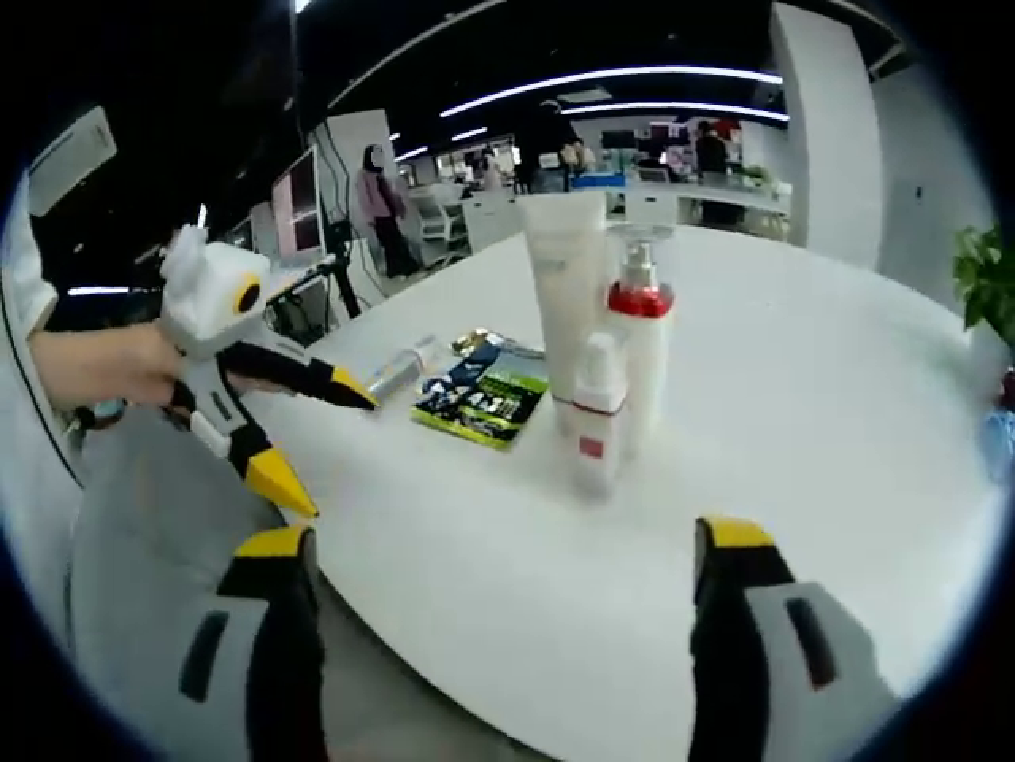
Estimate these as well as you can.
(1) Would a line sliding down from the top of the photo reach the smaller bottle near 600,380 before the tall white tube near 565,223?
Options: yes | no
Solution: no
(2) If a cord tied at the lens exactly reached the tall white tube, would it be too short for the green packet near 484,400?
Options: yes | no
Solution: yes
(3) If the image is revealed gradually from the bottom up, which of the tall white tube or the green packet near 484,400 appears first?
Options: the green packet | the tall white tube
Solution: the green packet
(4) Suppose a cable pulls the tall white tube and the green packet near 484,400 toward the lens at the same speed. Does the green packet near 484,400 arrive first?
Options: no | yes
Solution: no
